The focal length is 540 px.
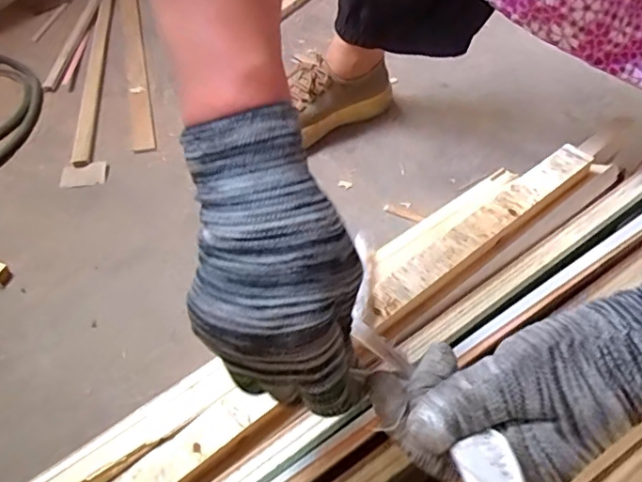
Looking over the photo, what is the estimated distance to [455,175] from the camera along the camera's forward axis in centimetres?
73.0

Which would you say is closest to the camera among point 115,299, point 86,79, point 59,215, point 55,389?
point 55,389

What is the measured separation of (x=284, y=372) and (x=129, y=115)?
668mm

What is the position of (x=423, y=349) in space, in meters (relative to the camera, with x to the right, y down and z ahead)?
(0.076, 0.080, 0.415)

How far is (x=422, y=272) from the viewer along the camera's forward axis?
0.435 meters

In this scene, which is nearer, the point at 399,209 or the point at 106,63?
the point at 399,209

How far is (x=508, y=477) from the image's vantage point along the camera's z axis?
0.227 meters

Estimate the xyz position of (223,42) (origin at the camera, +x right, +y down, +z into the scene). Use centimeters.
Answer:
(-4.7, -9.5, 25.2)

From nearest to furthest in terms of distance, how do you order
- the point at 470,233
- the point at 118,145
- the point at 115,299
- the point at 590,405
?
the point at 590,405 < the point at 470,233 < the point at 115,299 < the point at 118,145

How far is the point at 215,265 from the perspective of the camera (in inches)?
10.38

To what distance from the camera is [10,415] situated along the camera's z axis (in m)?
0.515

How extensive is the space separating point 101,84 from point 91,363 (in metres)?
0.509

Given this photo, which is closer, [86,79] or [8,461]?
[8,461]

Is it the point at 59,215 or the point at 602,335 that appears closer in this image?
the point at 602,335

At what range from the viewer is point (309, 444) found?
1.209 ft

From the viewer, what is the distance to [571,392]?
0.230m

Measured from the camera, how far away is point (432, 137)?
78.3 centimetres

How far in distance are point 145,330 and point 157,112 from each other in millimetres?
382

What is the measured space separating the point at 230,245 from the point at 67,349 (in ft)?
1.285

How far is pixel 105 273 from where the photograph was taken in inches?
24.50

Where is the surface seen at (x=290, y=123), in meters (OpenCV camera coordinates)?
(-0.015, -0.057, 0.258)

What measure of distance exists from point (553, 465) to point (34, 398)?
483 mm

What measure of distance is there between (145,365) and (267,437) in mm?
227
